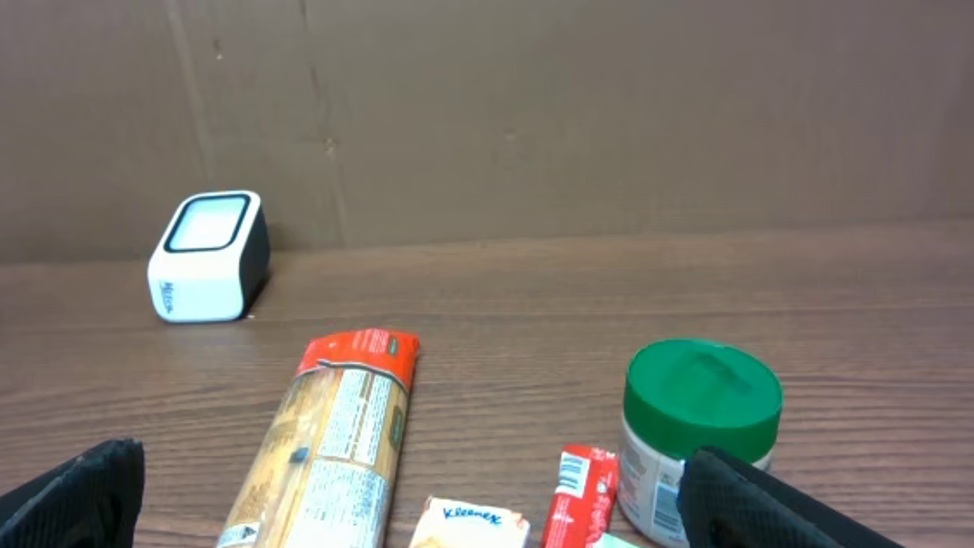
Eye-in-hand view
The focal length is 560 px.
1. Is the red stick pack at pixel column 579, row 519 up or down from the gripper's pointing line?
down
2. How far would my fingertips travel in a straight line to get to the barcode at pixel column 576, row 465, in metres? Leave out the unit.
0.249
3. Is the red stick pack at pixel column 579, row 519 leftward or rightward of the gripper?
right
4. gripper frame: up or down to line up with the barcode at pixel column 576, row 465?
down
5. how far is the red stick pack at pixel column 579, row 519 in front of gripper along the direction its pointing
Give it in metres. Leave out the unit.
0.133
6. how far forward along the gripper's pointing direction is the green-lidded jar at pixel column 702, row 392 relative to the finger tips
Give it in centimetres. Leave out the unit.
13.4
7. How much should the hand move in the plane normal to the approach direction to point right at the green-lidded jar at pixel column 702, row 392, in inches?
right: 5.1, down: 3.3
